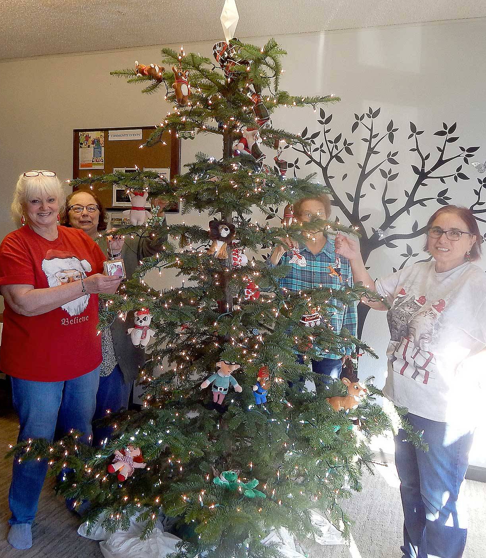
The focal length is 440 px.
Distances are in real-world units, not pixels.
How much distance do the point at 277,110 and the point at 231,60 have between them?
4.80 ft

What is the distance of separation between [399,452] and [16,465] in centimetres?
154

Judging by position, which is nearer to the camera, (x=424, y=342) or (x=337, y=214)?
(x=424, y=342)

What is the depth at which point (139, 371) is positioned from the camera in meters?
1.66

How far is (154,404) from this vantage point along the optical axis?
1.64 metres

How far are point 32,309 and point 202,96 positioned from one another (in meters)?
0.96

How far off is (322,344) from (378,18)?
1991 millimetres

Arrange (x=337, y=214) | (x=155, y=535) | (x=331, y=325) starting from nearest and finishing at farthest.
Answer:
(x=155, y=535) < (x=331, y=325) < (x=337, y=214)

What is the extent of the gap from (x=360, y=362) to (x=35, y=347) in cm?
187

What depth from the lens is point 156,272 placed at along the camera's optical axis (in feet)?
10.3

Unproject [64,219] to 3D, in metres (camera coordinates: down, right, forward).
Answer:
(-0.29, -0.86, 2.12)

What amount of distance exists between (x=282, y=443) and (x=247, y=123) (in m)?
1.03

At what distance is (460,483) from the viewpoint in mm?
1554

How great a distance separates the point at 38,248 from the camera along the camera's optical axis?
5.60 ft

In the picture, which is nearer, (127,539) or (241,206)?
(241,206)

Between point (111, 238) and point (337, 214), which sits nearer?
point (111, 238)

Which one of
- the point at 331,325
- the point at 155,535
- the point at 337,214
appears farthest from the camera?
the point at 337,214

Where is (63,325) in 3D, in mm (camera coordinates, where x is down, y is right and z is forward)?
(186, -715, 1748)

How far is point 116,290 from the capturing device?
5.31 feet

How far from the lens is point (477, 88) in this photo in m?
2.41

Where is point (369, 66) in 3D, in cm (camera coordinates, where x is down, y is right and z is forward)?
(-125, 74, 258)

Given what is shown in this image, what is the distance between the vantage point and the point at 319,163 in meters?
2.74

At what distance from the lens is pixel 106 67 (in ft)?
10.4
